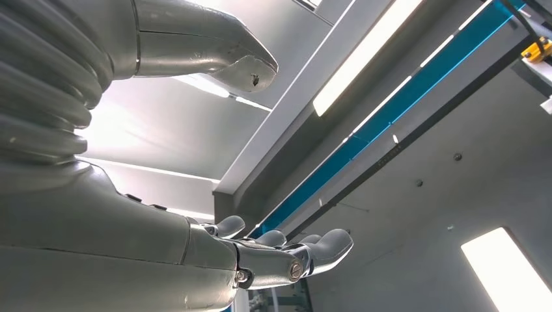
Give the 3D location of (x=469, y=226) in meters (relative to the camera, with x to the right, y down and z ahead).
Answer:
(1.035, 0.357, 1.480)

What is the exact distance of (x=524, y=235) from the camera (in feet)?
4.28

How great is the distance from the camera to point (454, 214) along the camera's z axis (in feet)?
5.07

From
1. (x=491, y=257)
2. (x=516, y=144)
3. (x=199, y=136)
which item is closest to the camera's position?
(x=491, y=257)

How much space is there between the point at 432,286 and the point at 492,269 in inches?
30.32

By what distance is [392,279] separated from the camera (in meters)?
1.71

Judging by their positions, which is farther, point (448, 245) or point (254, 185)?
point (254, 185)

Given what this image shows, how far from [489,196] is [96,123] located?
8.390 ft

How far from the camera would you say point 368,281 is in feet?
5.96

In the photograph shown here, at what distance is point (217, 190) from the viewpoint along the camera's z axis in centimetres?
241.3

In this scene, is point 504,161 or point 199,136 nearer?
point 504,161

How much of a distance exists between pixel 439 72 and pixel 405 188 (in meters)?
0.78

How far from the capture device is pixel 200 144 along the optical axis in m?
2.29

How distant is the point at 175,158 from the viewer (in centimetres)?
231.7

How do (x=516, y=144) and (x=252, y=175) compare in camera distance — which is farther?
(x=252, y=175)

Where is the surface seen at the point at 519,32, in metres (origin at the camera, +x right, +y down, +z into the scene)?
(1.145, -0.599, 1.303)

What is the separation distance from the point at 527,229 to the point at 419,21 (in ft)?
4.45

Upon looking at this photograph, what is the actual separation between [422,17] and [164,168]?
2.20 m

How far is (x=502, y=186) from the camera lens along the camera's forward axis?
1417 millimetres

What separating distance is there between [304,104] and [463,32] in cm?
116.2

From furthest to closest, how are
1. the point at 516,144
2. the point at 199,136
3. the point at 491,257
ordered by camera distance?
the point at 199,136, the point at 516,144, the point at 491,257

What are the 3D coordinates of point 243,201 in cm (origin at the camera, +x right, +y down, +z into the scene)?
(-27.4, 36.1, 243.6)

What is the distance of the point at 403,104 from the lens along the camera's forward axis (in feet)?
4.53
